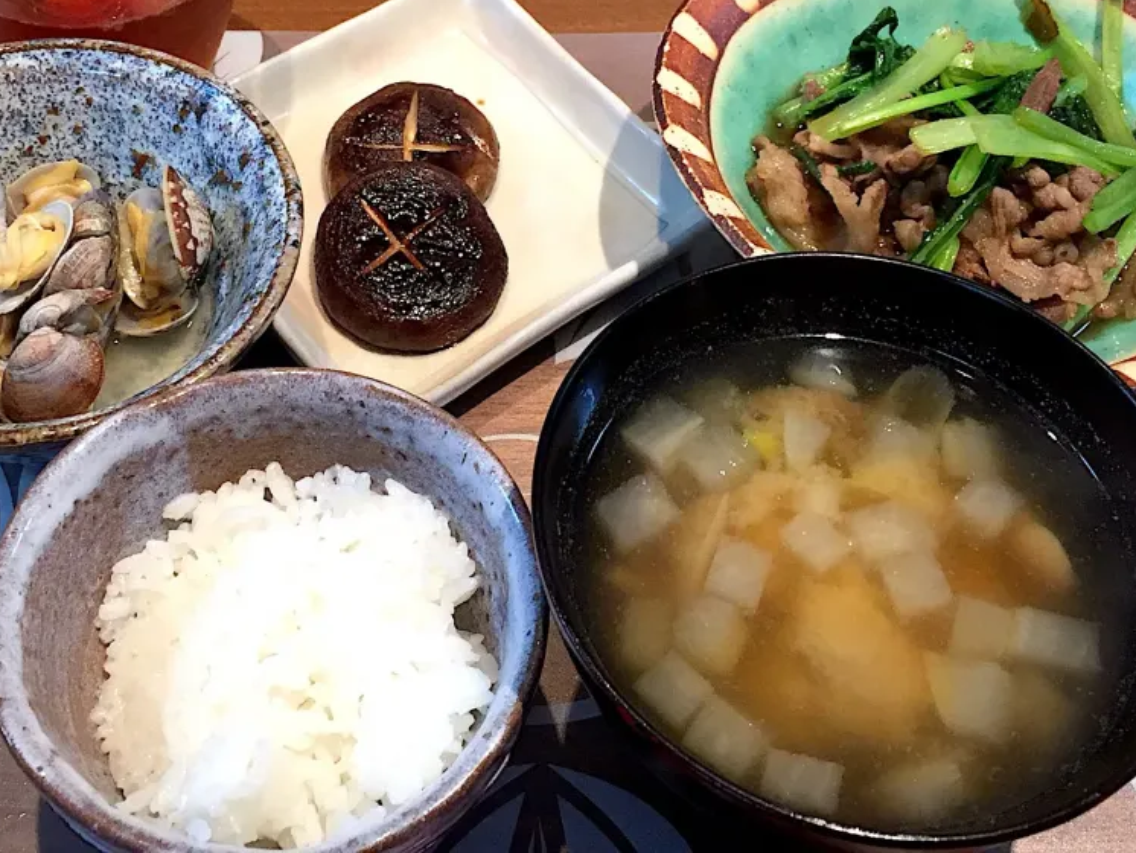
Could you figure out which of the diced daikon cube seen at (635,512) and the beef stir fry seen at (989,166) is farther away?
beef stir fry
So how far away from us is the white square plate seen at (538,197) in this picture, in centimetres? Just the number.
45.4
Is the point at (877,185) farther from the camera than the point at (890,619), or is it the other way around?
point at (877,185)
Does the point at (396,603) sit beyond the 20 cm mark from the camera?
Yes
I'm wondering how far the beef stir fry seen at (989,166) is from the white square plate seen at (538,197). [centimetres] Just the number.
11.5
Is the camera more than 20 cm away from the point at (883,523)?
Yes
Tell me how far it is between the diced daikon cube seen at (635,512) and the point at (883,523). [centimetres] Just the number.
4.7
